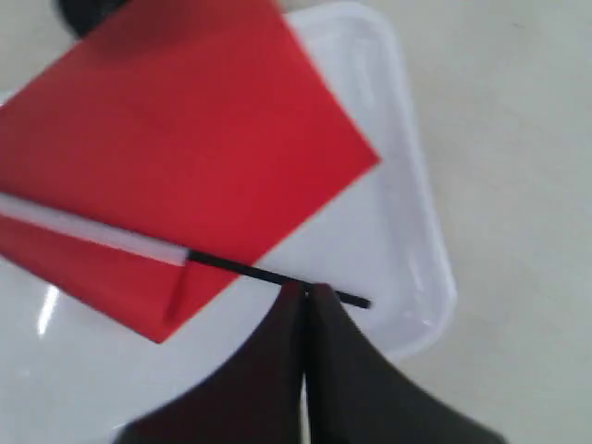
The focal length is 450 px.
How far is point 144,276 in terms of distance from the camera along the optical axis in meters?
0.24

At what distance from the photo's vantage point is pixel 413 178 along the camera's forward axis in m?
0.26

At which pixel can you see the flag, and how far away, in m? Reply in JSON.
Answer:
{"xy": [186, 139], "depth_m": 0.239}

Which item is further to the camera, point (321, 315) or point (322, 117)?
point (322, 117)

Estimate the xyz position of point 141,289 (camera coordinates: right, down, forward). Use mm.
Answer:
(-82, 45, 244)

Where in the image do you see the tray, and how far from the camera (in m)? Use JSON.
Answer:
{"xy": [407, 213], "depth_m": 0.267}

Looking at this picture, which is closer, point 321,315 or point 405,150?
point 321,315

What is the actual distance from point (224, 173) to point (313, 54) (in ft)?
0.27

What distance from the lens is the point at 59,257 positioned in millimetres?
235

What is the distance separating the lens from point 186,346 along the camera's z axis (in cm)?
25.9

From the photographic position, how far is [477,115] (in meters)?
0.27

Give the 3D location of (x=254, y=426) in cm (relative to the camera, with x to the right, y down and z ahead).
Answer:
(-0.5, 2.7, 5.6)

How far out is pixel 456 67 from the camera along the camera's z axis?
0.868ft

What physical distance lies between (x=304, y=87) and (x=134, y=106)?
89mm

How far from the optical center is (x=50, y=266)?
235 mm

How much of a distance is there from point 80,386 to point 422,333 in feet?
0.65

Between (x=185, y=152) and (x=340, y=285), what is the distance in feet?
0.38

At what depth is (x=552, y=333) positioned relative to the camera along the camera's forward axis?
0.958 feet
